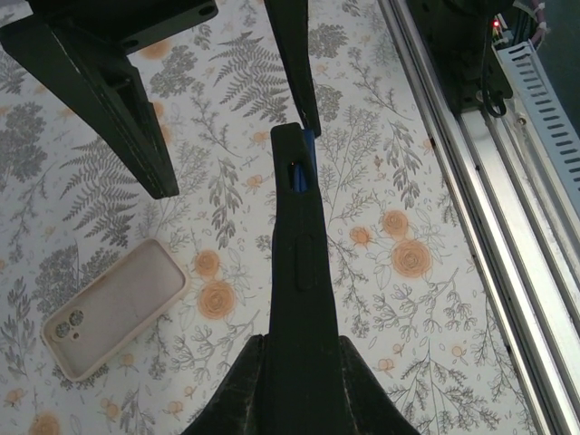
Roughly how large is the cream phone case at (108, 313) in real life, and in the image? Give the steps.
Physical span ≈ 15.3 cm
Edge pixels: (55, 358), (173, 258)
Span in the image = √((173 - 55)² + (358 - 258)²) = 155 px
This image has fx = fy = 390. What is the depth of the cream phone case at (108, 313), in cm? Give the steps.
Depth = focal length × physical span / span in the image = 390 × 15.3 / 155 = 38.5 cm
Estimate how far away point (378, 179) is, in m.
0.433
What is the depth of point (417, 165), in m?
0.434
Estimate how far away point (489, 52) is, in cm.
45.0
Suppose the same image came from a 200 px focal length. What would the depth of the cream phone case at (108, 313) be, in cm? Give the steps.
Depth = focal length × physical span / span in the image = 200 × 15.3 / 155 = 19.7 cm
